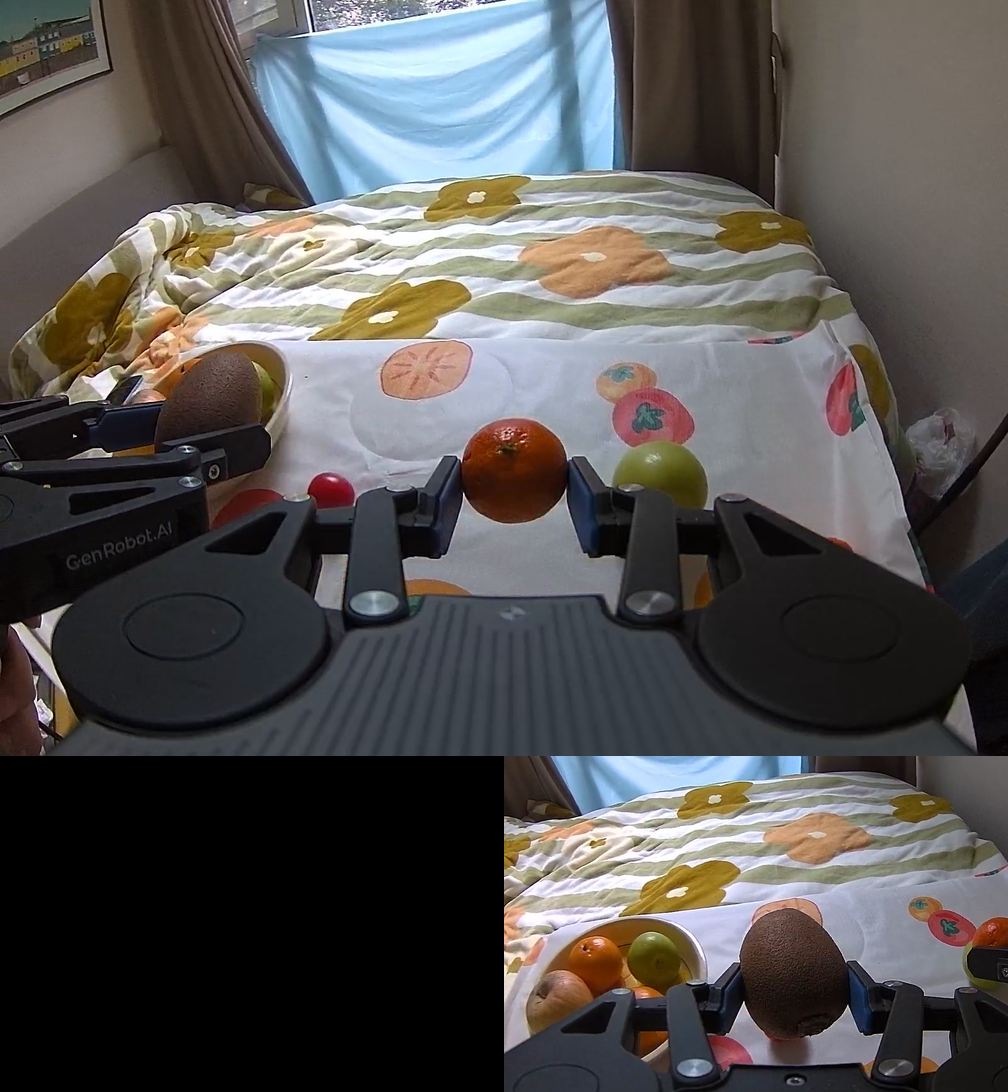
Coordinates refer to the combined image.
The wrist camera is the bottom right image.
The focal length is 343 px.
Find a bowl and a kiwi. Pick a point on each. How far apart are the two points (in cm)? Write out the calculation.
Bowl: at (692, 941), depth ≈ 32.5 cm
Kiwi: at (793, 974), depth ≈ 12.8 cm
Gap in the image plane ≈ 10.3 cm
Depth gap = 32.5 - 12.8 = 19.7 cm
Distance = √(gap in the image plane² + depth gap²) = √(10.3² + 19.7²) = 22.2 cm
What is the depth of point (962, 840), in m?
0.831
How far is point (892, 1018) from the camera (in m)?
0.083
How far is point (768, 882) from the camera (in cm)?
76.4
